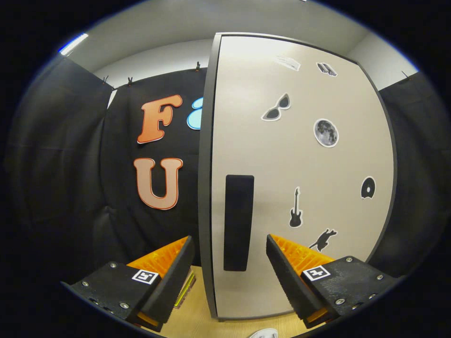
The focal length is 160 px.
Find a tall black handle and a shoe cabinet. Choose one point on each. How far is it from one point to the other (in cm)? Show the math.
Tall black handle: pixel (238, 223), depth: about 17.0 cm
Shoe cabinet: pixel (301, 177), depth: about 18.2 cm
Offset across the image: about 10.1 cm
Depth offset = 18.2 - 17.0 = 1.2 cm
Straight-line distance = sqrt(offset across the image^2 + depth offset^2) = sqrt(10.1^2 + 1.2^2) = 10.2 cm
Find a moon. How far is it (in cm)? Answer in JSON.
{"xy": [325, 132], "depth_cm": 18.1}
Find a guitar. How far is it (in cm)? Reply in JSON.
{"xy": [295, 212], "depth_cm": 18.3}
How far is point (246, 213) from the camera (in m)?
0.17
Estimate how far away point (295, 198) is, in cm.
18.3
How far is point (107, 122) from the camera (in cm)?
67.3
